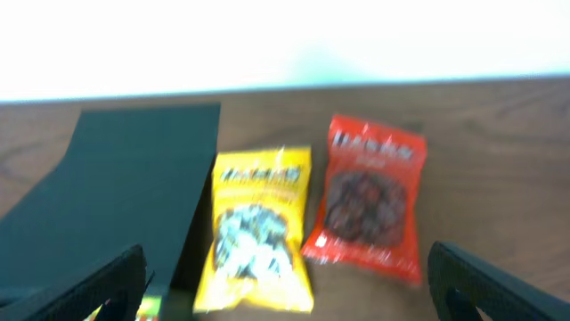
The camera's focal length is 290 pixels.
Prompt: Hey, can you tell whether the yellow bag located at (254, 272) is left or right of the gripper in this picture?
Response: left

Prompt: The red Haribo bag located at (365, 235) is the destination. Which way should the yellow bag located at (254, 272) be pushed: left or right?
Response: right

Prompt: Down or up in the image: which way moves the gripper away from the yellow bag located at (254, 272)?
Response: up

